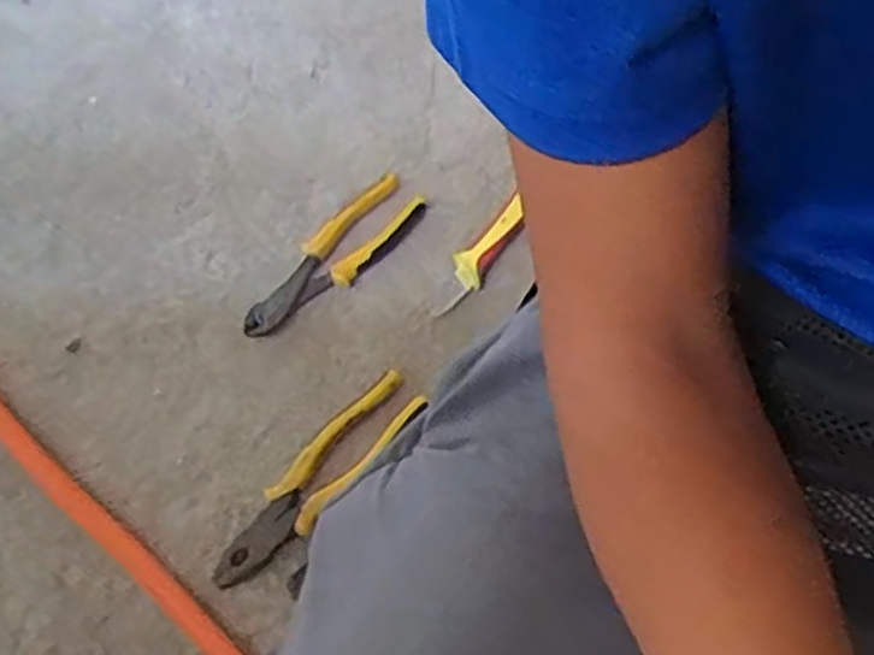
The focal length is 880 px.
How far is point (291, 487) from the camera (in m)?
0.707
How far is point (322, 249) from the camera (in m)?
0.803
